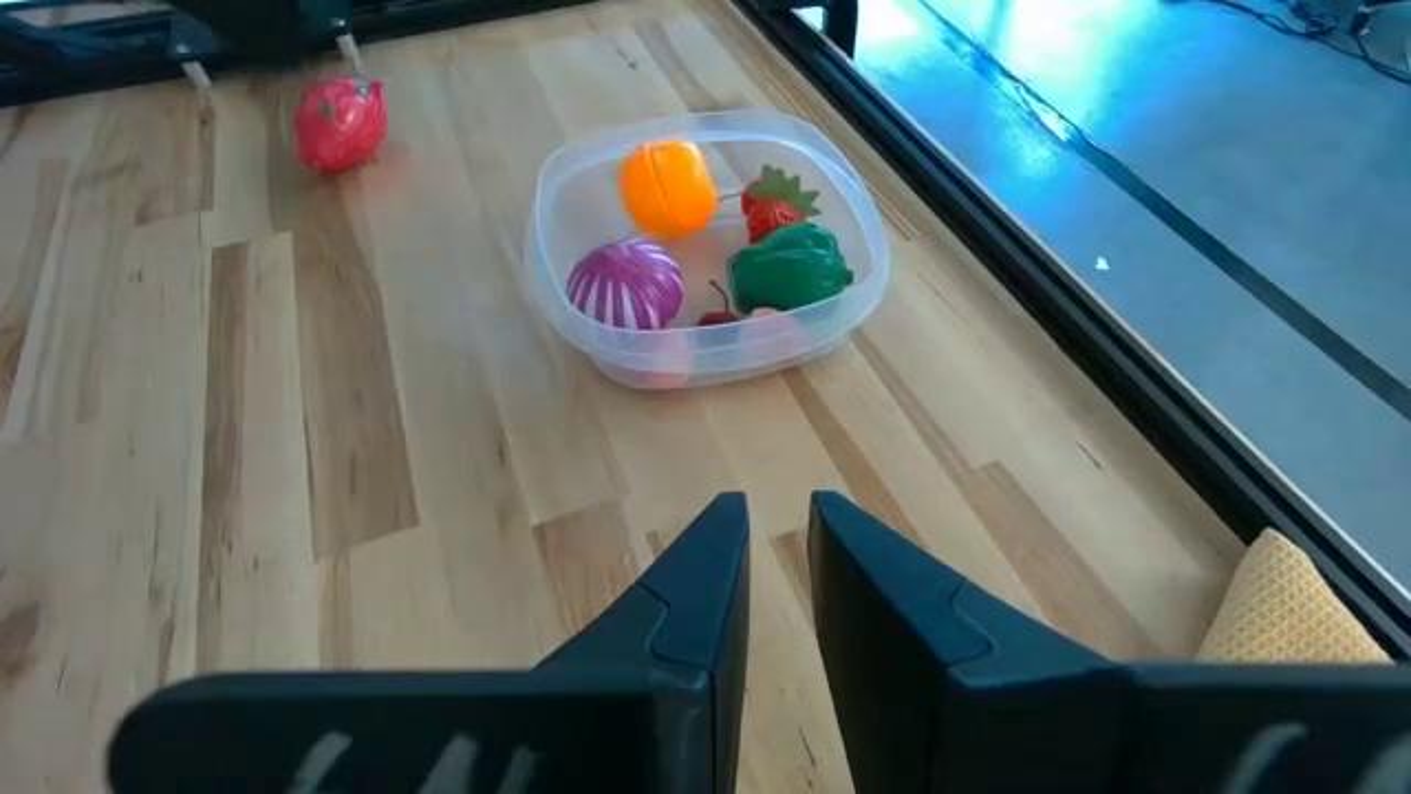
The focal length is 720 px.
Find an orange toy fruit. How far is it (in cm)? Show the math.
Pixel: (664, 177)
Edges: (651, 141), (682, 235)
Span in pixels = √((682 − 651)² + (235 − 141)²) = 99 px
True span ≈ 5.1 cm
Distance from the camera = focal length × true span ÷ span in pixels = 720 × 5.1 ÷ 99 = 37.1 cm
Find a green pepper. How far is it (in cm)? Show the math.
Pixel: (790, 274)
Edges: (731, 287), (838, 251)
Span in pixels = √((838 − 731)² + (287 − 251)²) = 113 px
True span ≈ 5.5 cm
Distance from the camera = focal length × true span ÷ span in pixels = 720 × 5.5 ÷ 113 = 35.0 cm
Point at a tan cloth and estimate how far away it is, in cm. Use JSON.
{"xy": [1286, 620], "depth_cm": 25.3}
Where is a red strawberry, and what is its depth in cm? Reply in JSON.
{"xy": [777, 212], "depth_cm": 37.5}
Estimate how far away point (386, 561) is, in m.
0.296
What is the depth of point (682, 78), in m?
0.529
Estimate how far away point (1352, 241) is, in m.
1.801
